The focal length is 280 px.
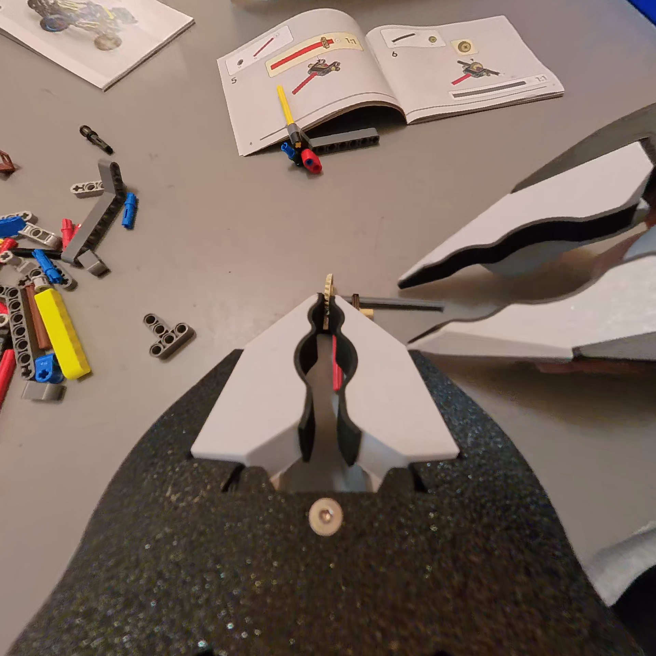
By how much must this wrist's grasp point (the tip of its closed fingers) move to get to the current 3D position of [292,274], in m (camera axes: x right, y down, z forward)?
(-0.022, -0.018, 0.016)

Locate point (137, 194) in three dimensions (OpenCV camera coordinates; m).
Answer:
(-0.125, -0.088, 0.181)

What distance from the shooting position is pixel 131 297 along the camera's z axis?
0.16 m

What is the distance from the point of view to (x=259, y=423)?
0.07m

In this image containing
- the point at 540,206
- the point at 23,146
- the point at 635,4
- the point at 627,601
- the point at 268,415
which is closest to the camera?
the point at 268,415

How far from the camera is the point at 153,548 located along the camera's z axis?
4.6 centimetres

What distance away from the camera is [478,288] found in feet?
0.56

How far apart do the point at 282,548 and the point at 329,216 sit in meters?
0.18

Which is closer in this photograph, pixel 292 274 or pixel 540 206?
pixel 540 206

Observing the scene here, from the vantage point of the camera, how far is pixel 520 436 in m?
0.14

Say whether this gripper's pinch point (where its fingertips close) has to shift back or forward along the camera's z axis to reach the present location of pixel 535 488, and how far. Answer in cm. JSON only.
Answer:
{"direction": "back", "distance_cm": 9.4}

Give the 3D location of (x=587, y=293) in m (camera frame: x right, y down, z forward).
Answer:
(0.092, -0.012, 0.097)

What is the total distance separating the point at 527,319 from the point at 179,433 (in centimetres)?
12.4

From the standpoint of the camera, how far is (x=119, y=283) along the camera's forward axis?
16.2cm

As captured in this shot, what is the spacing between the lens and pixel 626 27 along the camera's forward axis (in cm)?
25.5

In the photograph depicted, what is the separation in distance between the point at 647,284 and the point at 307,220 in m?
0.16

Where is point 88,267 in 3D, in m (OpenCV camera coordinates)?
(-0.136, -0.034, 0.156)

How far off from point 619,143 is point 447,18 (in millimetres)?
254

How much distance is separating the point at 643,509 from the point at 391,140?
0.26 m

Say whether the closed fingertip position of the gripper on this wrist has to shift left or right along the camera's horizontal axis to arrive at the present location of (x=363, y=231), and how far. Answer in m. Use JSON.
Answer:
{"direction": "right", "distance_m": 0.023}

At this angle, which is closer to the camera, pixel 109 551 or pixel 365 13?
pixel 109 551

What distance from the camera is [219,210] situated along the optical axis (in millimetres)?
180

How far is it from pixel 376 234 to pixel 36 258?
19.9 centimetres

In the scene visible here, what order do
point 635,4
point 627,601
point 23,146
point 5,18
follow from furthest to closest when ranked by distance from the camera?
point 635,4 > point 5,18 > point 23,146 > point 627,601

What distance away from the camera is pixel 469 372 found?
0.15 metres

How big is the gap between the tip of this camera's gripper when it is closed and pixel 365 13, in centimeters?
28.6
